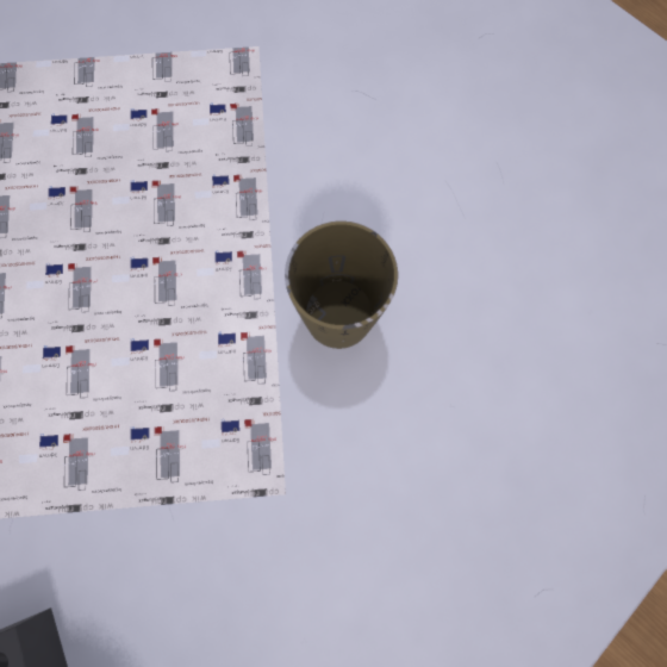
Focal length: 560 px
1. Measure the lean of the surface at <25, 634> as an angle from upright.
about 0 deg
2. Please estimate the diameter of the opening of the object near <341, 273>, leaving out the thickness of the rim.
about 5.0cm
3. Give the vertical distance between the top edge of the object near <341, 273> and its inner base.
about 7.0cm
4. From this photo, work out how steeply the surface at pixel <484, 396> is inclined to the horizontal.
about 0 deg
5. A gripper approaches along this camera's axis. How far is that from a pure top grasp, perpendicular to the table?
about 13 deg
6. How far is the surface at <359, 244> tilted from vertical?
about 4 deg
